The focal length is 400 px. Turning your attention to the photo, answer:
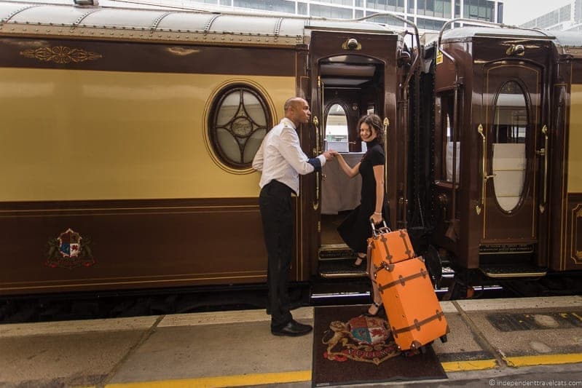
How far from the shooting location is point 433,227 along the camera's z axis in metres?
4.98

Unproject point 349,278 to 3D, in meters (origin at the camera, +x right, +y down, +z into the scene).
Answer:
(0.61, 0.89, 4.24)

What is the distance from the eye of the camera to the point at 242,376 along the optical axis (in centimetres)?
289

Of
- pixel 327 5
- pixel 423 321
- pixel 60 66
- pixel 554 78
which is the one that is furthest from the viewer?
pixel 327 5

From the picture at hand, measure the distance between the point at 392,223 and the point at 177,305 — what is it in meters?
2.37

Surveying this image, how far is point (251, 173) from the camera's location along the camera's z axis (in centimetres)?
387

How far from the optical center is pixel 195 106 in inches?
148

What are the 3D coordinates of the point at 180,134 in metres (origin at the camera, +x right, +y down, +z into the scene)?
(-1.03, -0.56, 3.76)

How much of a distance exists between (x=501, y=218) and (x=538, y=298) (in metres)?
0.90

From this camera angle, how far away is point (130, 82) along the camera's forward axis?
3.67 m

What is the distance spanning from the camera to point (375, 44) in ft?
13.3

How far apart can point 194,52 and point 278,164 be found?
53.9 inches

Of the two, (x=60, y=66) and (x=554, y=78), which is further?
(x=554, y=78)

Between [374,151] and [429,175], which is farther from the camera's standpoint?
[429,175]

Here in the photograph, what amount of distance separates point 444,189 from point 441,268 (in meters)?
0.93

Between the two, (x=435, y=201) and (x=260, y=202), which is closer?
(x=260, y=202)

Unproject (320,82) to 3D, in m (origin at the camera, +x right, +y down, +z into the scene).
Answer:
(0.29, -1.11, 4.03)

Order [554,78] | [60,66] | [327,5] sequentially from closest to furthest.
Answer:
1. [60,66]
2. [554,78]
3. [327,5]

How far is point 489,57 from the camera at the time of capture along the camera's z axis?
4.25 metres

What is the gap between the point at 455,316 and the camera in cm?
379

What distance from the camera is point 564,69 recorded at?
4.25 metres

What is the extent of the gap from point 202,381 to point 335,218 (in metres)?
3.58

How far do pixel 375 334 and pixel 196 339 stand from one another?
1510 millimetres
